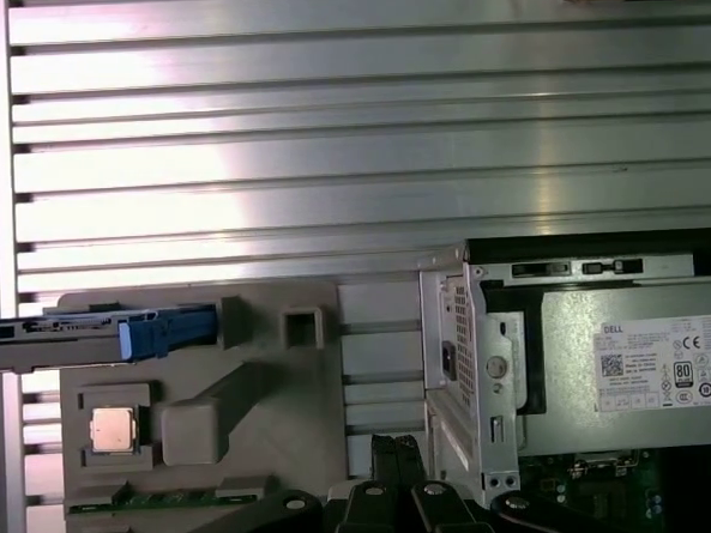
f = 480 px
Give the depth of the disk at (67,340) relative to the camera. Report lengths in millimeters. 221mm
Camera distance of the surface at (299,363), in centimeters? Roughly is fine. 37cm
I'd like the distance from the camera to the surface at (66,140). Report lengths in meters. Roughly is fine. 0.38m
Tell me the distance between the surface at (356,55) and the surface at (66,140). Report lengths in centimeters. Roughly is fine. 24cm
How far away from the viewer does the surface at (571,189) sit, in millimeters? 378mm
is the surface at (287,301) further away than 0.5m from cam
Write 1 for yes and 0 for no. 0
